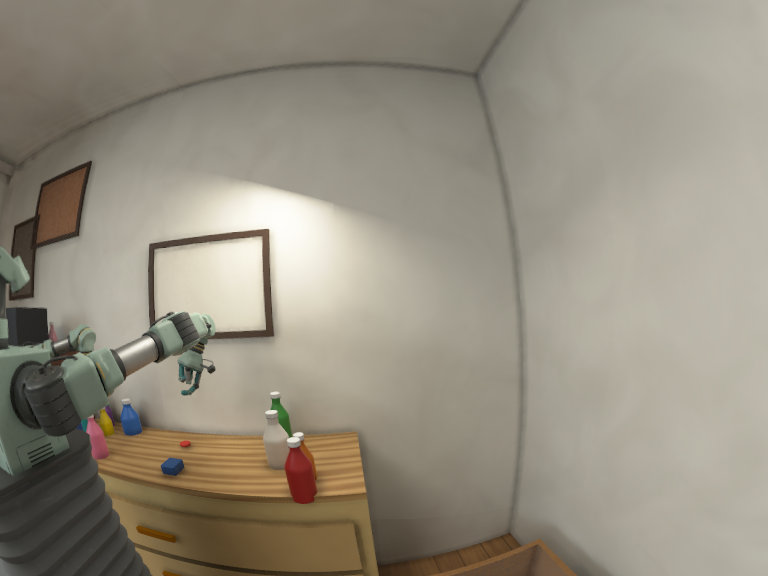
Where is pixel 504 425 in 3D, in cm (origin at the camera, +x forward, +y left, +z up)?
(123.2, -58.1, -66.2)

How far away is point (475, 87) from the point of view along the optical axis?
1.34 m

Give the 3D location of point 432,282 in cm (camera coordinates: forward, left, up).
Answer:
(122.3, -20.3, 2.3)

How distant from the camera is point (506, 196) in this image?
4.289ft

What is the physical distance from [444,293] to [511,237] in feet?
1.45

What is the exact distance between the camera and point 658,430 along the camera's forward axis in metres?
0.50

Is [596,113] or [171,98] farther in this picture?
[171,98]

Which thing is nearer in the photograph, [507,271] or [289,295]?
[289,295]

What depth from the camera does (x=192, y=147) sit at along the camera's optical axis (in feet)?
3.62

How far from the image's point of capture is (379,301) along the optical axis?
1.19m

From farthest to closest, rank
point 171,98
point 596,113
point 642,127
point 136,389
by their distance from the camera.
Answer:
point 171,98, point 136,389, point 596,113, point 642,127

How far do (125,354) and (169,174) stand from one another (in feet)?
3.59

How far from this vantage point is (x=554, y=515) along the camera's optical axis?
881mm

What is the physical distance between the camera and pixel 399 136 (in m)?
1.25

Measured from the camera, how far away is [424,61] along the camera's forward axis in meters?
1.25

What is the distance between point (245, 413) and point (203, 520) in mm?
525

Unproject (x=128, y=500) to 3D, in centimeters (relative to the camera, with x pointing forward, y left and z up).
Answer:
(55.0, 89.1, -74.1)

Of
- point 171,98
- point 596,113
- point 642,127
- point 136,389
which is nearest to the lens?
point 642,127

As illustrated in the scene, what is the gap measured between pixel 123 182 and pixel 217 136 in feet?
1.94

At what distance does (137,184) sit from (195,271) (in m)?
0.63

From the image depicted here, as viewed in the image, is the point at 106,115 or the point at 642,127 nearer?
the point at 642,127

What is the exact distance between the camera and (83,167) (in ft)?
3.18

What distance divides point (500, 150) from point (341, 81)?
2.884 ft
